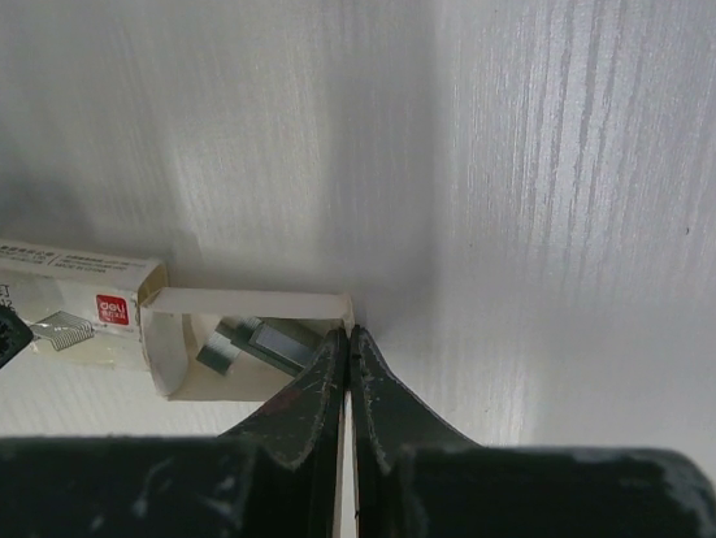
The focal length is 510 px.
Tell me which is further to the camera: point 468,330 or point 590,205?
point 468,330

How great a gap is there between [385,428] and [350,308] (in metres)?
0.06

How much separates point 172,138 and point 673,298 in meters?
0.14

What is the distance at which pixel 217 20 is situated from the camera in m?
0.11

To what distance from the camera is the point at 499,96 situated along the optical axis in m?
0.11

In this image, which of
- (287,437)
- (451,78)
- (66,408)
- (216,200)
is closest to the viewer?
(287,437)

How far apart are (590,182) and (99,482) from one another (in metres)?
0.12

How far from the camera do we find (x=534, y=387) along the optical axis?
15.0 cm

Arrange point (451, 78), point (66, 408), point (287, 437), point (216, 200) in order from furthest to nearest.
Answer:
point (66, 408)
point (216, 200)
point (451, 78)
point (287, 437)

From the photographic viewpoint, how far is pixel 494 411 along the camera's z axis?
0.514ft

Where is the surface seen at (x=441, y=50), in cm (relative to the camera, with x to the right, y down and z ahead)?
(1.8, -4.8, 11.1)

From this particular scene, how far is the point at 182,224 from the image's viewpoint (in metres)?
0.14

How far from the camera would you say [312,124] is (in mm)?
123

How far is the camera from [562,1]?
4.08 inches

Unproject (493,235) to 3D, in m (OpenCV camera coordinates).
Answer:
(0.034, -0.008, 0.130)

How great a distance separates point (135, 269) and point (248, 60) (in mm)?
63

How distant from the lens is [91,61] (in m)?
0.12

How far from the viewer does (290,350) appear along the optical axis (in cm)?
14.5

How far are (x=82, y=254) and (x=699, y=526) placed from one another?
151mm

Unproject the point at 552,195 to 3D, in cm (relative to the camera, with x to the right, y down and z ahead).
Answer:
(4.7, -1.8, 12.3)

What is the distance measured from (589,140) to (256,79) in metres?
0.08

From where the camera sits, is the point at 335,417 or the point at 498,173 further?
the point at 498,173

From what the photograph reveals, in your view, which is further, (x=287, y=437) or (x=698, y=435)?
(x=698, y=435)
